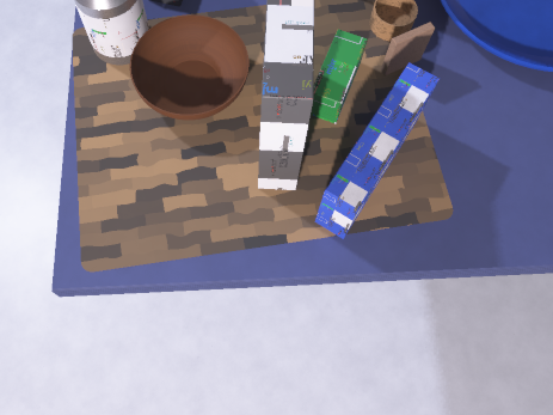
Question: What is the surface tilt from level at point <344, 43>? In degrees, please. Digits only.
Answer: 0

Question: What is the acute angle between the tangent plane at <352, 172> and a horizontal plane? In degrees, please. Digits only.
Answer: 0

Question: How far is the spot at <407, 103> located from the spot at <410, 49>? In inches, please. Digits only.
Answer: 4.2

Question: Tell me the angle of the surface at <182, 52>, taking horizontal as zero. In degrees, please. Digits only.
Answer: 31

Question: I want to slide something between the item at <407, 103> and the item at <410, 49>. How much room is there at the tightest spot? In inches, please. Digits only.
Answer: 1.5

